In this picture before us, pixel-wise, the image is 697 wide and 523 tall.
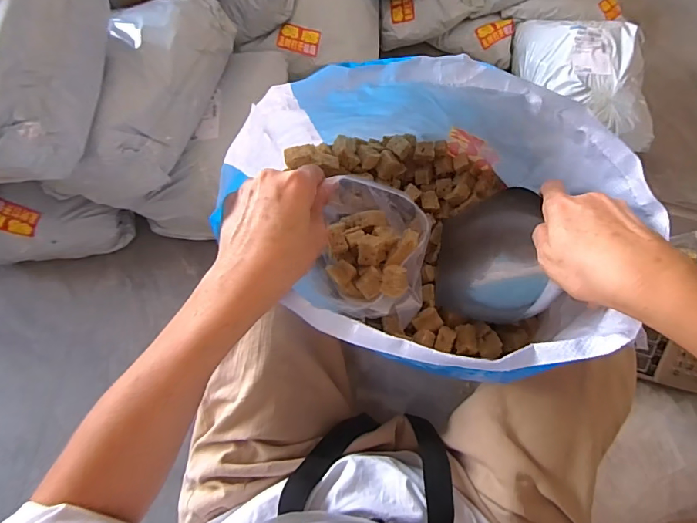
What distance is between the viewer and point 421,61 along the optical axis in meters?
0.328

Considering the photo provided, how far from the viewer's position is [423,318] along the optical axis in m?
0.438

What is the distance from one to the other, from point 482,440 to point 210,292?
0.335 meters

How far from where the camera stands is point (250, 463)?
18.54 inches

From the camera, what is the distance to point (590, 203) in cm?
30.3

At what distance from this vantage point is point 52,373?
0.876 metres

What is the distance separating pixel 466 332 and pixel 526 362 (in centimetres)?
12.8

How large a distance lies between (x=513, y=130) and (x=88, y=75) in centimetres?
58.5

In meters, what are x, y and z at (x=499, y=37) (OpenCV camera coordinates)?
(0.343, -0.506, 0.967)

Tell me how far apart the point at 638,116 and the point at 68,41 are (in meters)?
0.968

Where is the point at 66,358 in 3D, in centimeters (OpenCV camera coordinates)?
(-53.4, 18.3, 88.5)

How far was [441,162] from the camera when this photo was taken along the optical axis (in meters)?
0.511

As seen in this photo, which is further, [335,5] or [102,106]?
[335,5]

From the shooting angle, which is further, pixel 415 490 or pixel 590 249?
pixel 415 490

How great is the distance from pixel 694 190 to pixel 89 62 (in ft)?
4.059

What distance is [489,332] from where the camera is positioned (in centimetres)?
43.8

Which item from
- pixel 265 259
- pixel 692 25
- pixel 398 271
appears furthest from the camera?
pixel 692 25

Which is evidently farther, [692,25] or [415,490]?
[692,25]

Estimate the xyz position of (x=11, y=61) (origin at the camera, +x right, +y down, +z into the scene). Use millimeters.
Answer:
(-396, -237, 543)

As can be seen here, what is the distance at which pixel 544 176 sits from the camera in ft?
1.321

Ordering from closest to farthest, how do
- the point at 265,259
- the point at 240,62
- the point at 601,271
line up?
1. the point at 601,271
2. the point at 265,259
3. the point at 240,62

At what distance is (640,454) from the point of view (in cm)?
76.3

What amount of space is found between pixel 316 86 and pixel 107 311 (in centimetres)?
74.4
